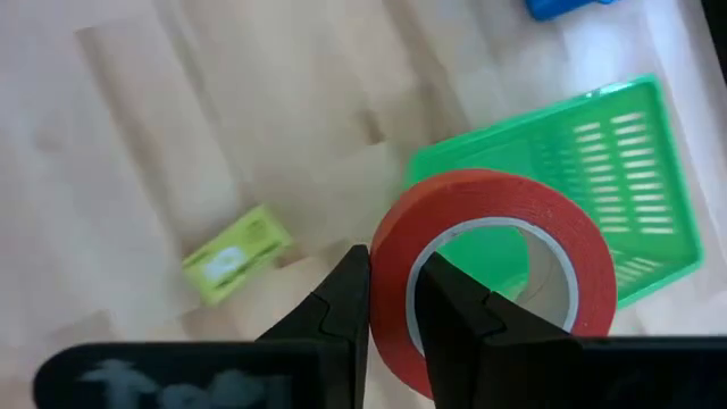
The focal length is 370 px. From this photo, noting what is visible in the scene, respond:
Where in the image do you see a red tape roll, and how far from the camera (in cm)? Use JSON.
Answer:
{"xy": [489, 273], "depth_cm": 23.5}

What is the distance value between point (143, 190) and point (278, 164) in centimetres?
7.1

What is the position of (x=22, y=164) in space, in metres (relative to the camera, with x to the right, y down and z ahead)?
(-0.167, -0.019, 0.181)

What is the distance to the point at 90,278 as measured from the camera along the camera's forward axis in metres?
0.188

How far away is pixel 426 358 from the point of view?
0.091 metres

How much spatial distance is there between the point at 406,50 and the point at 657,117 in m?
0.145

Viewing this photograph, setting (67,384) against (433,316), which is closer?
(67,384)

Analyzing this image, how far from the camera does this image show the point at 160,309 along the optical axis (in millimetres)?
195

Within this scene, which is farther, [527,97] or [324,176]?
[527,97]

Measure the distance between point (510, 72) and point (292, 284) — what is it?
0.631 feet

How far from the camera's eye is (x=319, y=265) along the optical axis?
214mm

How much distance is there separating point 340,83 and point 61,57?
142 mm

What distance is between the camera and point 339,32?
21.6 cm

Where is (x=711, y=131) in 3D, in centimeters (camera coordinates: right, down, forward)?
(26.7, -5.4, 27.9)

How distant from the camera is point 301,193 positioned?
0.693 ft

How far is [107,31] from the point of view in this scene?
0.189 metres

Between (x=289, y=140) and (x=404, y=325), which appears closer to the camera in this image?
(x=404, y=325)

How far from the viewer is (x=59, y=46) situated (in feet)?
0.604
